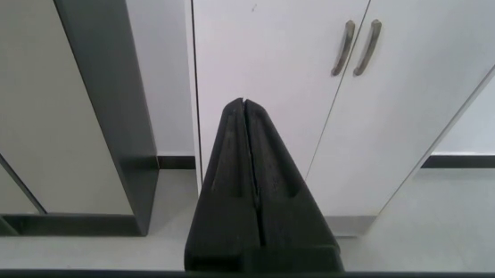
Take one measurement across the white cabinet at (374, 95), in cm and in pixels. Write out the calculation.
True size ≈ 48.4 cm
Endpoints: (193, 95), (474, 95)
Size in the image = 474 − 193 = 281 px
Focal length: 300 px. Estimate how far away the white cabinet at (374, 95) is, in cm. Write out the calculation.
Distance = focal length × true size ÷ size in the image = 300 × 48.4 ÷ 281 = 51.7 cm
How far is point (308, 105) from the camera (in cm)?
52.2
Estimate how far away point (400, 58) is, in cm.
45.1
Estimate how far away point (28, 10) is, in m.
0.394
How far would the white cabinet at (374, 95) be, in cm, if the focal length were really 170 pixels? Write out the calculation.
Distance = focal length × true size ÷ size in the image = 170 × 48.4 ÷ 281 = 29.3 cm
